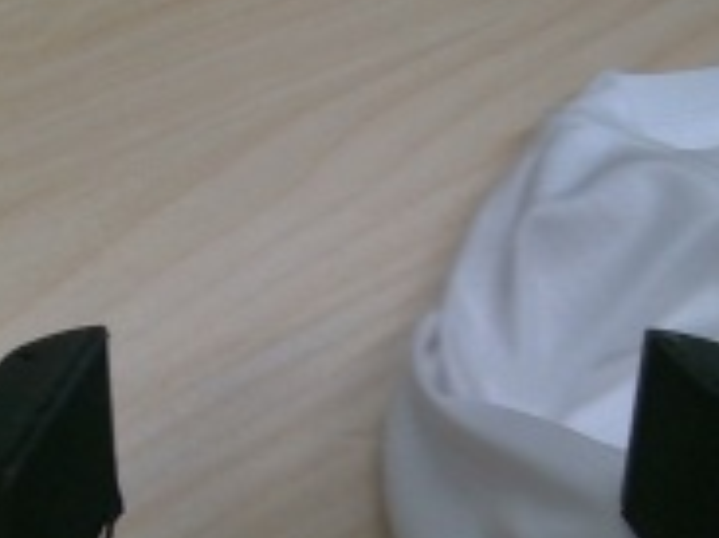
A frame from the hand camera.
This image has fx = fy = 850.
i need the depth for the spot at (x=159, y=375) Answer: 16.5 cm
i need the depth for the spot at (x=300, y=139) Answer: 20.0 cm
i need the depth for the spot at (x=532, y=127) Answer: 21.2 cm
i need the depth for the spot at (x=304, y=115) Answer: 20.4 cm
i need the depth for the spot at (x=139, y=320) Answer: 17.0 cm
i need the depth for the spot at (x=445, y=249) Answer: 18.9 cm
